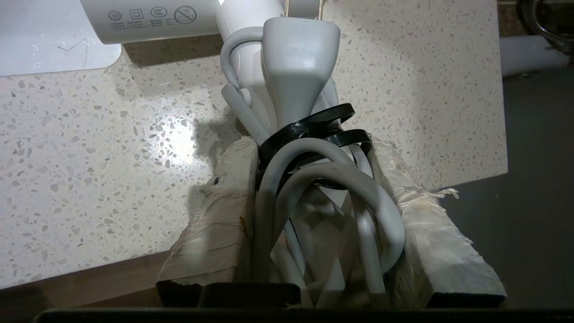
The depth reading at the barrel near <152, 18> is 16 centimeters.
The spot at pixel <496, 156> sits 31 centimeters from the camera.
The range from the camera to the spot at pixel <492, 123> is 30 centimeters.
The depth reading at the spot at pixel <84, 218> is 20 centimeters.
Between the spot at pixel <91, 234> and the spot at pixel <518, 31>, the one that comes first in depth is the spot at pixel <91, 234>.
